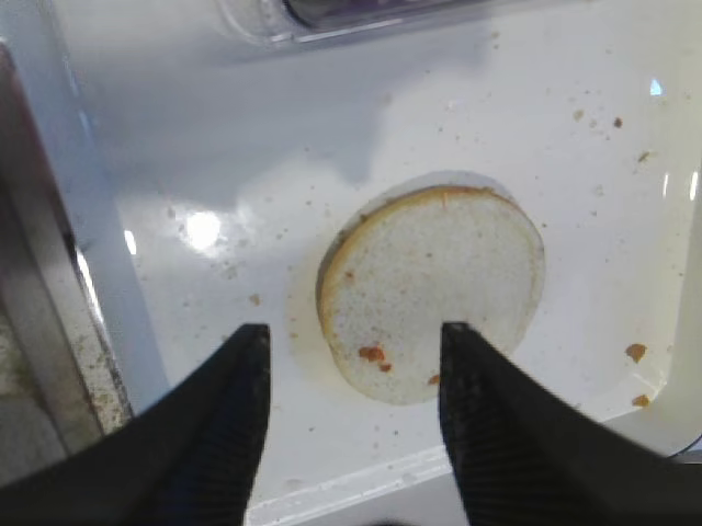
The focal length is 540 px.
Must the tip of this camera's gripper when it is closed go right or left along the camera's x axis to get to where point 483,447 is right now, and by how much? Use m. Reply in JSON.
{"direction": "right", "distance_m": 0.021}

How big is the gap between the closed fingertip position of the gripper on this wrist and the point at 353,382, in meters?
0.092

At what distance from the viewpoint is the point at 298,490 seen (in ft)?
0.764

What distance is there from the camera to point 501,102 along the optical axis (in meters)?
0.194

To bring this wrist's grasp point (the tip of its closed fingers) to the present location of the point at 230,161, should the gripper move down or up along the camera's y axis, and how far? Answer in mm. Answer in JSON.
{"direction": "up", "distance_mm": 53}

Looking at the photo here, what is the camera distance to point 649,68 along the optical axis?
0.680 feet

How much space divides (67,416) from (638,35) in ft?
0.813

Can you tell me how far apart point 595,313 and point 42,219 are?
0.224m

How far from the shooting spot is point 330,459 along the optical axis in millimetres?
232

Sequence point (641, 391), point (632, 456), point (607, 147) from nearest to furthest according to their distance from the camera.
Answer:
point (632, 456)
point (607, 147)
point (641, 391)

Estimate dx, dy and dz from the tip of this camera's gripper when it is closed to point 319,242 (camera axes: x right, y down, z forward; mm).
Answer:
(-13, -26, 72)

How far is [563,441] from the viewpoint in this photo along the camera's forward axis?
0.071m

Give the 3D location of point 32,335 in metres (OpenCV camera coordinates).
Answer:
(-0.105, 0.032, 0.178)

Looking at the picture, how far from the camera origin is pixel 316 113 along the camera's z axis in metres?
0.176

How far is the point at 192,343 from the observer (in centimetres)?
19.3

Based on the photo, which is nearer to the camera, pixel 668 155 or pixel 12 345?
pixel 12 345

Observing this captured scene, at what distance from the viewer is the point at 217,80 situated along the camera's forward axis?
164mm

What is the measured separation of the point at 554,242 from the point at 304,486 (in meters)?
0.149

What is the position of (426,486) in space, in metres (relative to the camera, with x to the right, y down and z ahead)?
(0.034, 0.116, 0.252)

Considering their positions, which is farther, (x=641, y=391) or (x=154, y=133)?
(x=641, y=391)

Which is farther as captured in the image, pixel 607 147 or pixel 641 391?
pixel 641 391

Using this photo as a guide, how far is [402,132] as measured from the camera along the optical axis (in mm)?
187

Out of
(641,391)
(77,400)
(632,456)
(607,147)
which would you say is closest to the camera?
(632,456)

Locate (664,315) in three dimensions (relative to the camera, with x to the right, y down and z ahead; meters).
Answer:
(0.149, 0.037, 0.260)

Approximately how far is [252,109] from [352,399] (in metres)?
0.124

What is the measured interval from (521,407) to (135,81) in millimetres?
137

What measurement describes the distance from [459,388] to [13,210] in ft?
0.459
